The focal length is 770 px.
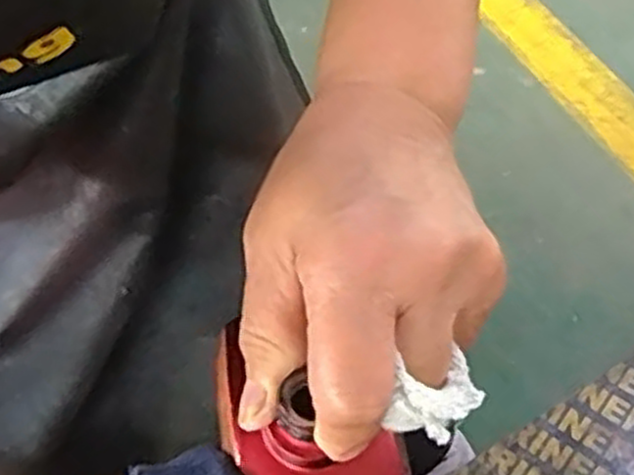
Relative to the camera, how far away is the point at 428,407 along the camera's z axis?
215mm

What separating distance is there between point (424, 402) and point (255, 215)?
8.0 cm

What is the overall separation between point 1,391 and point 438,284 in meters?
0.47

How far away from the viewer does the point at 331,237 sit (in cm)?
22.4

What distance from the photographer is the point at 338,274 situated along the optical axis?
0.22 metres

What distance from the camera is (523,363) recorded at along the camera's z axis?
1.09 m

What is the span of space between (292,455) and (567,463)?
664mm

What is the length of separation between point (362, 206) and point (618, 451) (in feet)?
2.35

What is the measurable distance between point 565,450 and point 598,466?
4.0 centimetres

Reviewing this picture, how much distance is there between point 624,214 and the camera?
1162mm

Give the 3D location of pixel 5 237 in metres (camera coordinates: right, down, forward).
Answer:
(-0.184, 0.000, 0.522)

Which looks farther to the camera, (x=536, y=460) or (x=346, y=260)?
(x=536, y=460)

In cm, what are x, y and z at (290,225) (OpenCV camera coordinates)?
(-0.7, -0.3, 23.9)

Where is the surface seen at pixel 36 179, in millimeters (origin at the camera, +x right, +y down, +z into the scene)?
(-162, -34, 507)

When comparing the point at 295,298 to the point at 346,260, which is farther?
the point at 295,298

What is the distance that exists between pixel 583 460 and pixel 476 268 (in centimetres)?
68.2

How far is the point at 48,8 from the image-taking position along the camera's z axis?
0.27 metres

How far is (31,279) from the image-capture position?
20.61 inches

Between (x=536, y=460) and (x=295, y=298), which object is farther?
(x=536, y=460)

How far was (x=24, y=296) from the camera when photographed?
526 mm

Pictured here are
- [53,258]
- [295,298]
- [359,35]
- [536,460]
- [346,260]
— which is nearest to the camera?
[346,260]

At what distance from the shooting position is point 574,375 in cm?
106.0

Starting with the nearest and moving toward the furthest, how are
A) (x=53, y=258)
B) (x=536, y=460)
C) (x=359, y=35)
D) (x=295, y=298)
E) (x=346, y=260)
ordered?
(x=346, y=260), (x=295, y=298), (x=359, y=35), (x=53, y=258), (x=536, y=460)
